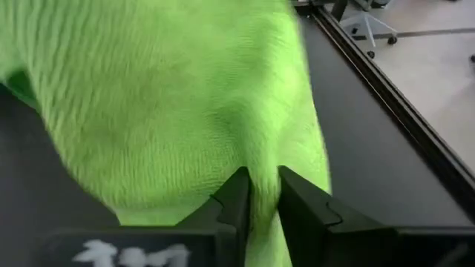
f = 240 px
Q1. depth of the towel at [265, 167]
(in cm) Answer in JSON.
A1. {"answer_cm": 9}

